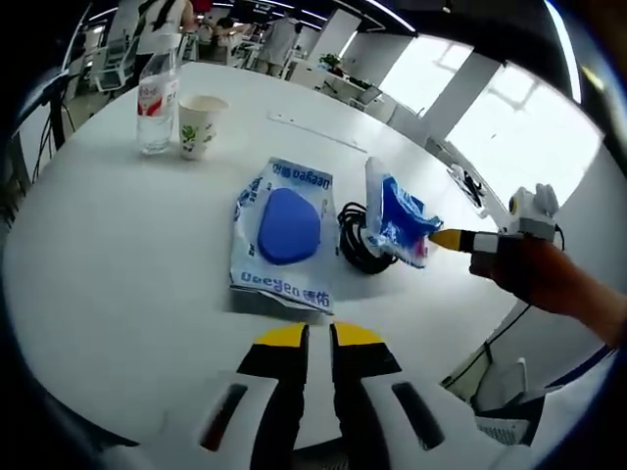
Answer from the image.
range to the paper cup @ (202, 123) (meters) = 0.201
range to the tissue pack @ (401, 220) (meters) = 0.220
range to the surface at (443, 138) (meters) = 2.311
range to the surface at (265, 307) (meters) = 0.179
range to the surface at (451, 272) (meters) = 0.376
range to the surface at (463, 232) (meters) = 0.199
